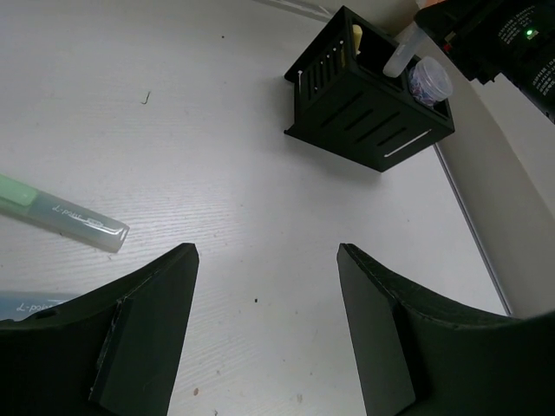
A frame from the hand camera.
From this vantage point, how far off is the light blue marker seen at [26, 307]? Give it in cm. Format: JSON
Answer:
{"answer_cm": 23.7}
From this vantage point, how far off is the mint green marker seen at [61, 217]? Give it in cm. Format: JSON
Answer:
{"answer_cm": 27.1}
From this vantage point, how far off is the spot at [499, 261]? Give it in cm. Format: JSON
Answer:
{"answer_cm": 67.0}
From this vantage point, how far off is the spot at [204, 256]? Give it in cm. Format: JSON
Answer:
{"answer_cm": 33.5}
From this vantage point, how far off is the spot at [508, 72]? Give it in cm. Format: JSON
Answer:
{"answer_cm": 28.4}
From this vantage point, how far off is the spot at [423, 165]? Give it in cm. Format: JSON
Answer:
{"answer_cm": 62.7}
